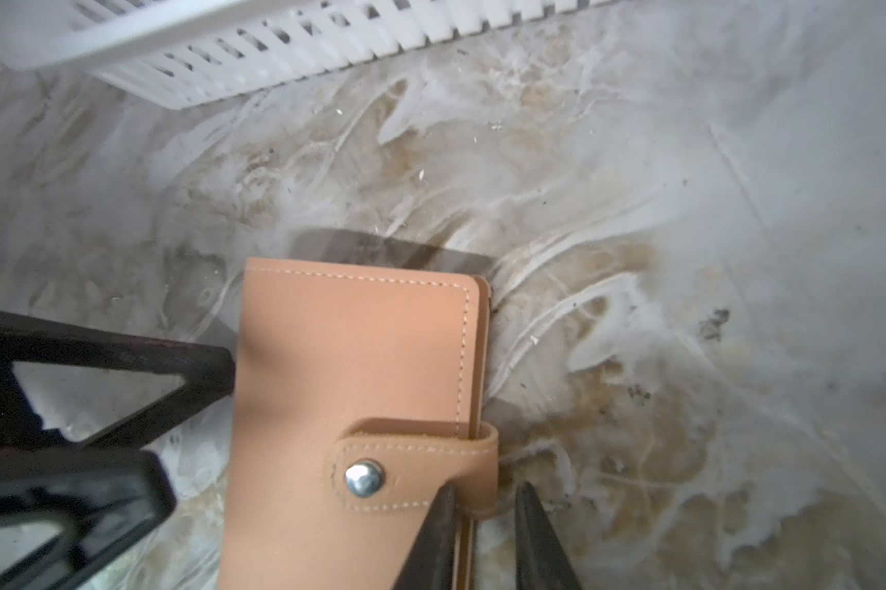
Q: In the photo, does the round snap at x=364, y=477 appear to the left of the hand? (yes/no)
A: yes
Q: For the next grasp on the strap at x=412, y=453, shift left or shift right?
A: left
